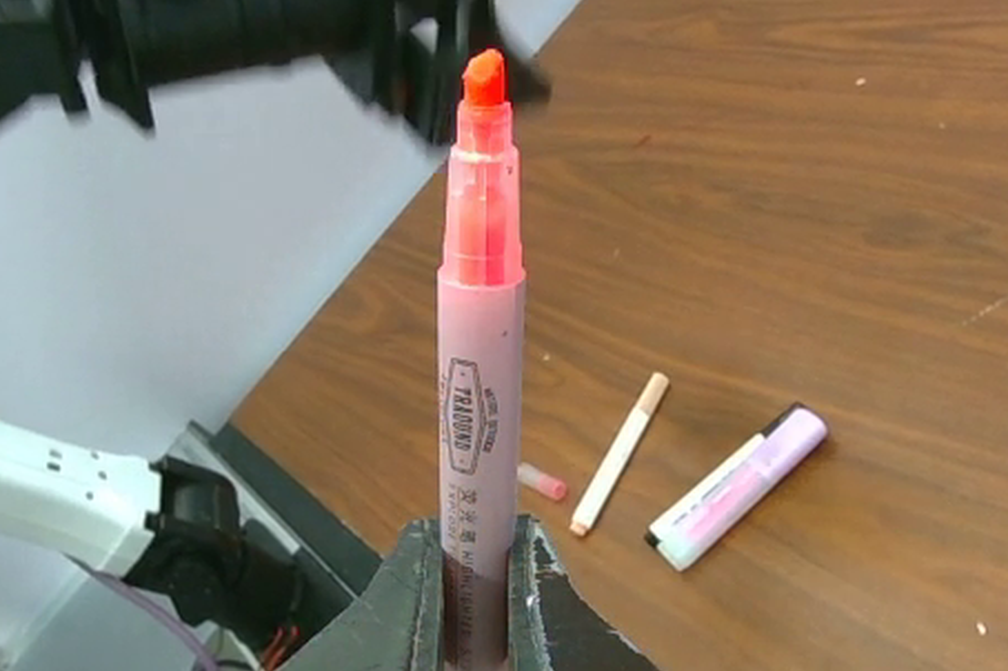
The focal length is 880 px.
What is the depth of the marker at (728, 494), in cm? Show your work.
Real size: about 11.7 cm
Opposite edges: (662, 552), (818, 416)
Size in the image = sqrt((818 - 662)^2 + (552 - 416)^2) = 207 px
Distance = focal length * real size / size in the image = 880 * 11.7 / 207 = 49.7 cm
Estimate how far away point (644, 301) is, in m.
0.639
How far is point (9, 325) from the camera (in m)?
0.744
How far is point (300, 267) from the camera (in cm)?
88.2
